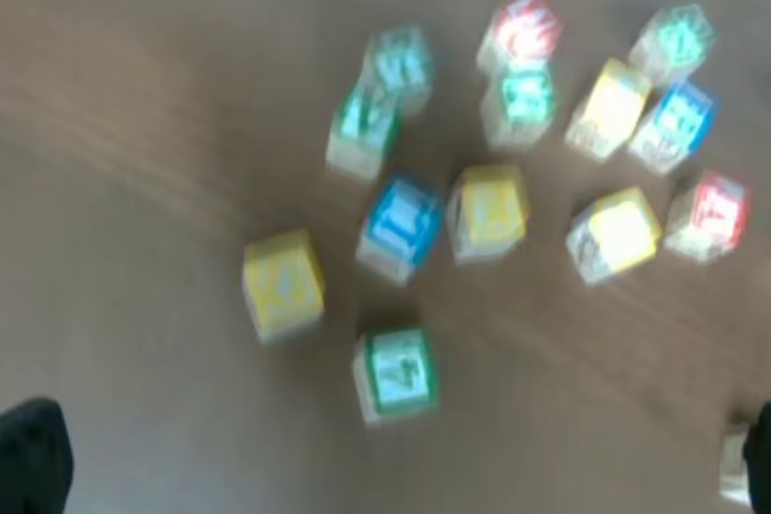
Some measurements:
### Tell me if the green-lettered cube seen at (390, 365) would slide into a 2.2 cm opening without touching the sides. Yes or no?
no

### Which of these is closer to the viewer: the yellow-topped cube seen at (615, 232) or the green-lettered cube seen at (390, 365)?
the green-lettered cube

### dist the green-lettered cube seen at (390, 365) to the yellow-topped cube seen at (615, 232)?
approximately 14.0 cm

